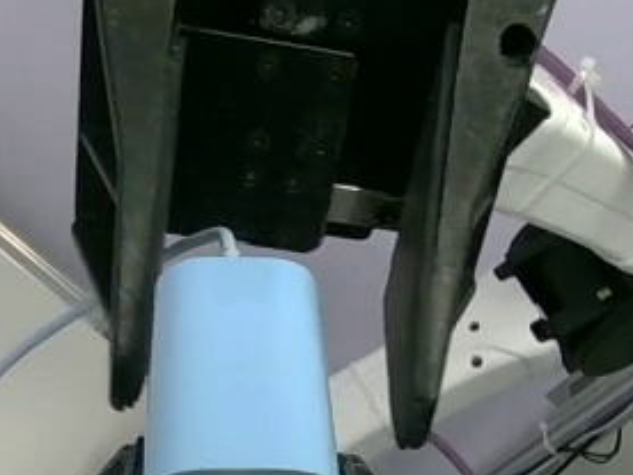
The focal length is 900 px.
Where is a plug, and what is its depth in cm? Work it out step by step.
Position in the image: (235, 450)
Opposite edges: (145, 456), (335, 456)
Apparent size = 335 − 145 = 190 px
Actual size ≈ 2.5 cm
Depth = focal length × actual size / apparent size = 900 × 2.5 / 190 = 11.8 cm
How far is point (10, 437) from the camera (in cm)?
65.4
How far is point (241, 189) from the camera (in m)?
0.215
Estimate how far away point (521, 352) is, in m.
0.522
